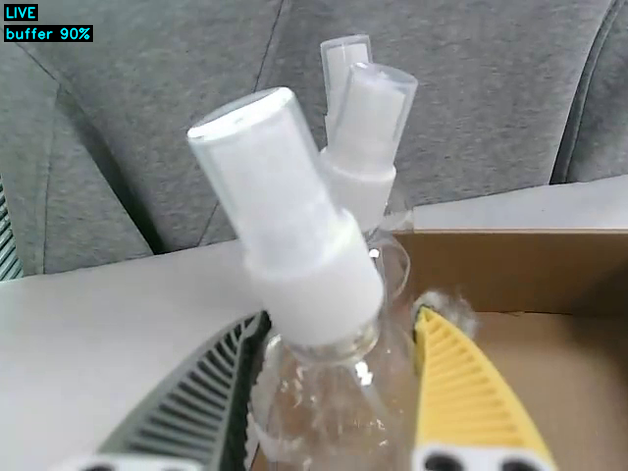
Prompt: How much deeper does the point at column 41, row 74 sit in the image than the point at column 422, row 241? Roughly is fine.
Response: Just about 4 centimeters.

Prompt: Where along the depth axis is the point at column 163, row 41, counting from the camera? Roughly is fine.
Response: 26 centimeters or so.

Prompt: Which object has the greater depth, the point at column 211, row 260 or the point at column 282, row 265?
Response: It's the point at column 211, row 260.

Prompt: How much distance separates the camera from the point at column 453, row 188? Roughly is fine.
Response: It's about 32 centimeters away.

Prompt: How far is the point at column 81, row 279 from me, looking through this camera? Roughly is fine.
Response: 31 centimeters or so.

